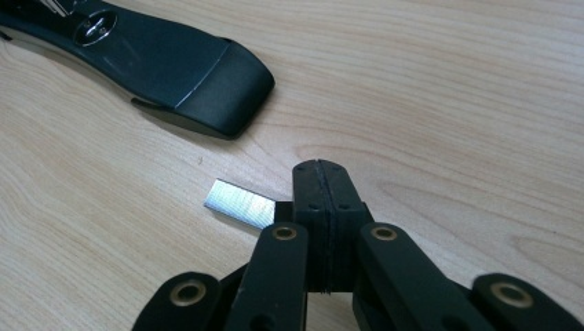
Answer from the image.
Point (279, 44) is 0 in above the tabletop.
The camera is 5 in above the tabletop.
